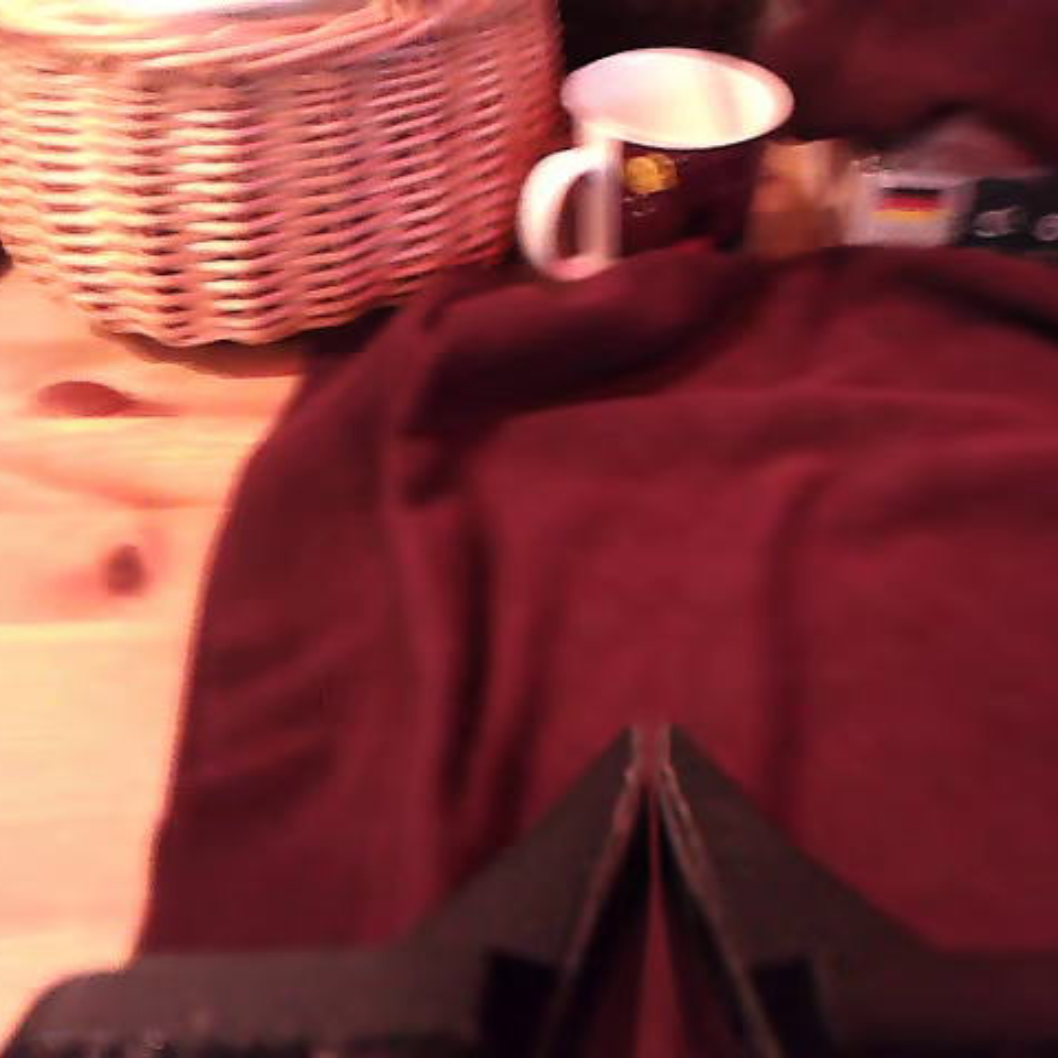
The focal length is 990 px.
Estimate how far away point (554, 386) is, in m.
0.36
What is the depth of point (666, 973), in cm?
22.6
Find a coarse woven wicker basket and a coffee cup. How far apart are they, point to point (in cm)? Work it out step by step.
Coarse woven wicker basket: at (212, 177), depth ≈ 32.4 cm
Coffee cup: at (673, 122), depth ≈ 40.8 cm
Difference in the image plane ≈ 16.3 cm
Depth difference = 40.8 − 32.4 = 8.4 cm
Distance = √(difference in the image plane² + depth difference²) = √(16.3² + 8.4²) = 18.3 cm
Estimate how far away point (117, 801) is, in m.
0.25
